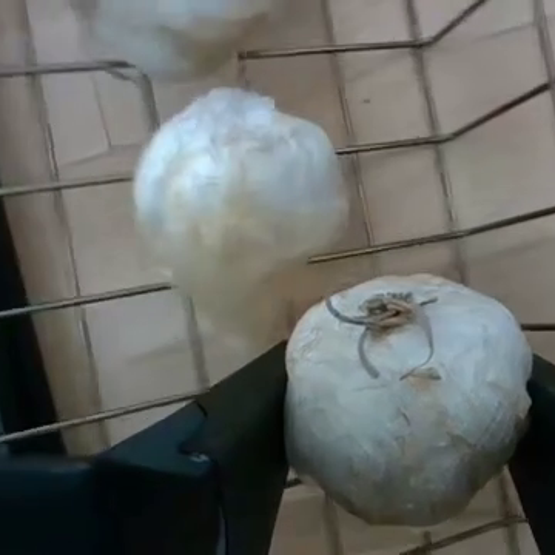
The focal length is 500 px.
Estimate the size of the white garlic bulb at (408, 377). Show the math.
Physical span ≈ 4.2 cm
Edges: (404, 524), (411, 276)
Span in the image = √((411 - 404)² + (524 - 276)²) = 248 px
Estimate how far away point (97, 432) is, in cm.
16.6
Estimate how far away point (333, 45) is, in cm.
15.2
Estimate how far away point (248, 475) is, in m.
0.07
